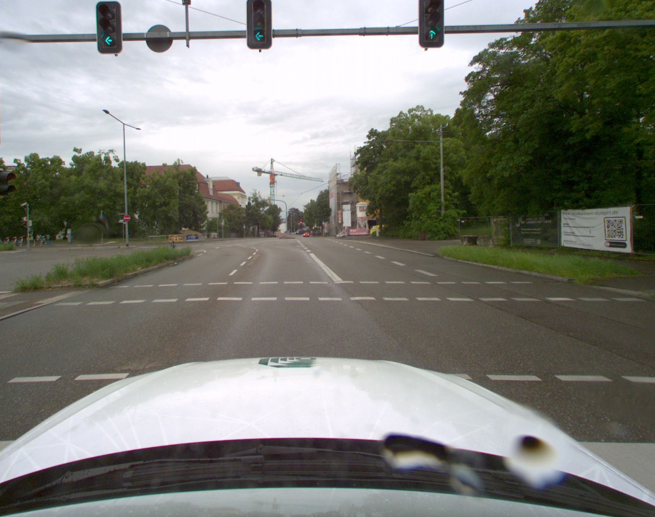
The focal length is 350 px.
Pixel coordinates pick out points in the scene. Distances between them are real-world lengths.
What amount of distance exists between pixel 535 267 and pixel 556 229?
7.98 meters

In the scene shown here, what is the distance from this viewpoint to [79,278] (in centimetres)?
914

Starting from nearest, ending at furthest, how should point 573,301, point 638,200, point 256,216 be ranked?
point 573,301 → point 638,200 → point 256,216

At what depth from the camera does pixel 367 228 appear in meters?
71.5

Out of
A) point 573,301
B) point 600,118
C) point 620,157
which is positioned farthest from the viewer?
point 620,157

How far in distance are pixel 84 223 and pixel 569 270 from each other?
53824 millimetres

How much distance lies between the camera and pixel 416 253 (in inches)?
817

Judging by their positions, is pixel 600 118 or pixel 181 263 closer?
pixel 600 118

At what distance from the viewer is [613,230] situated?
51.2ft

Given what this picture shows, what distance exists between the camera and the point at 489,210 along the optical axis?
21.4 m

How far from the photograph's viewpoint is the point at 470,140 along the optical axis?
18.2 meters

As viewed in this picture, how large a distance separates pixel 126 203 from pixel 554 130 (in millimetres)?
51354

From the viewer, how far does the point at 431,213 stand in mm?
35131

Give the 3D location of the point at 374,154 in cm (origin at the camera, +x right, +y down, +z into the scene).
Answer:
(572, -1324, 4516)

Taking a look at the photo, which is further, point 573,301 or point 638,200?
point 638,200

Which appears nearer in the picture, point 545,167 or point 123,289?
point 123,289

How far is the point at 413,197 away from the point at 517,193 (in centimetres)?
1482

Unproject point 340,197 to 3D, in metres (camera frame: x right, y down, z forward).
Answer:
(2.33, -12.97, 75.39)

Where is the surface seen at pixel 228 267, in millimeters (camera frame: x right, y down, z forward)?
(-3880, 343, 13325)

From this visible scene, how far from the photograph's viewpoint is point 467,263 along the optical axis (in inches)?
610

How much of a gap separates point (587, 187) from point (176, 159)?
53120 mm

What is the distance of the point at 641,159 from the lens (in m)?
17.2

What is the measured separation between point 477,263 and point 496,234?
1160 centimetres
